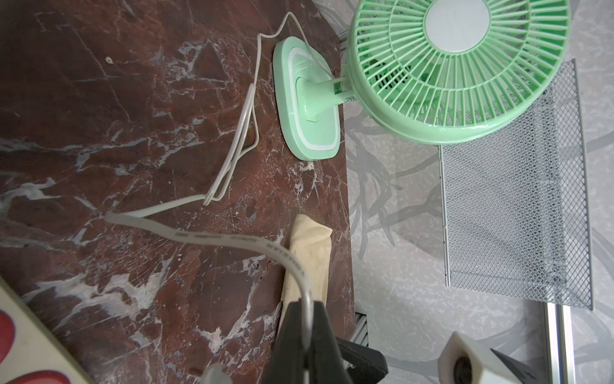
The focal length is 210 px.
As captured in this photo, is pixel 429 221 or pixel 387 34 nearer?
pixel 387 34

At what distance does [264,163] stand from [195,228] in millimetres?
126

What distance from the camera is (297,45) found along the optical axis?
1.181ft

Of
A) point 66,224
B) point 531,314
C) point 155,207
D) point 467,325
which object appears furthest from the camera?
point 467,325

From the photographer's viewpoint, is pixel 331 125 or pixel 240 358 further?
pixel 331 125

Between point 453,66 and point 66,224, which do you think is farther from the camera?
point 453,66

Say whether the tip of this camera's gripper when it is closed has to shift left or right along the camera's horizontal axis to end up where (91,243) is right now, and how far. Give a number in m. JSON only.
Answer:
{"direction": "left", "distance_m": 0.155}

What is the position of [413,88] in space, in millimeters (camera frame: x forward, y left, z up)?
(229, -114, 103)

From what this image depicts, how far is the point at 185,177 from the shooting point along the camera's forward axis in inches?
8.41

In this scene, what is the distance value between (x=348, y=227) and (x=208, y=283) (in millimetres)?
385

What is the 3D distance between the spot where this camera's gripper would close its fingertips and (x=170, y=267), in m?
0.16

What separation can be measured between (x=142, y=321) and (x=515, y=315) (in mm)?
638

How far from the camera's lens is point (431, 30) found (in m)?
0.23

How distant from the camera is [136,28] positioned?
0.610 feet

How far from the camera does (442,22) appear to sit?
0.739 feet

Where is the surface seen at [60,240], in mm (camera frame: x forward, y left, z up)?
(143, 163, -31)

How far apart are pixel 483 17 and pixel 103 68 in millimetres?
349

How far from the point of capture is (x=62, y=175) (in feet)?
0.48

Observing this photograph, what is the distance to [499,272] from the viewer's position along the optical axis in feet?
1.42

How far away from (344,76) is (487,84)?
0.563 ft

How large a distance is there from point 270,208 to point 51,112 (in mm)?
219

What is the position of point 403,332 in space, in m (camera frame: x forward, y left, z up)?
(0.557, -0.252, -0.341)

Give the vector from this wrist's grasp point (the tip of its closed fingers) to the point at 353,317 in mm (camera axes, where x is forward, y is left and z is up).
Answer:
(446, -121, -247)

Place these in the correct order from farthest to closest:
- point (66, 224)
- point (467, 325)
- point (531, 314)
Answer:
point (467, 325)
point (531, 314)
point (66, 224)

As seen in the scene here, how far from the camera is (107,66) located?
16.9 cm

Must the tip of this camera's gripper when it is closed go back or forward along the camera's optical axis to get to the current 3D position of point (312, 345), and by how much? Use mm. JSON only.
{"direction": "back", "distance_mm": 25}

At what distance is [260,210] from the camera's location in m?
0.30
